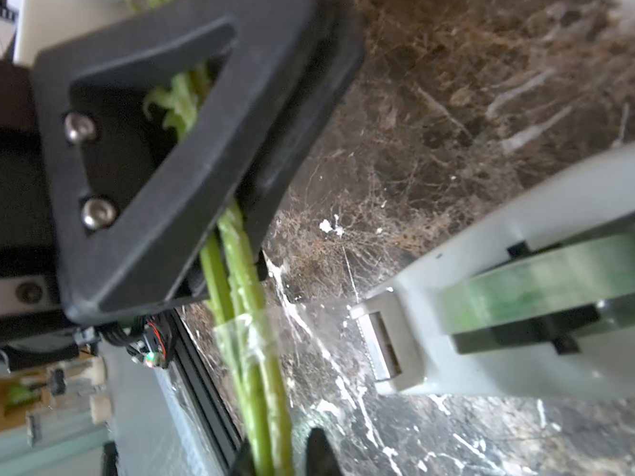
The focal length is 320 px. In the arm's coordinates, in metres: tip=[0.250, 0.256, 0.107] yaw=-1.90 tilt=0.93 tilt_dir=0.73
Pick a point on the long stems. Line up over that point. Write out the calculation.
Long stems: at (259, 402)
Spot straight below the gripper: (438, 367)
Error right in the image ≈ 0.009 m (measured in the arm's xy plane; from this camera angle, the point appears left of the landing spot)
Error up in the image ≈ 0.021 m (measured in the arm's xy plane; from this camera angle, the point appears below the landing spot)
Image right, in the arm's axes = (cos(yaw), sin(yaw)) = (cos(-1.90), sin(-1.90)) = (-0.323, -0.946)
Image up, in the arm's axes = (-sin(yaw), cos(yaw)) = (0.946, -0.323)
Move = error right * image right + error up * image up = 0.009 * (-0.323, -0.946) + 0.021 * (0.946, -0.323) = (0.017, -0.015) m
New position = tip + move = (0.250, 0.256) + (0.017, -0.015) = (0.267, 0.241) m
Length of the move = sqrt(0.017^2 + (-0.015)^2) = 0.023 m
Lined up already (within 0.02 m)? 0.023 >= 0.02, so no
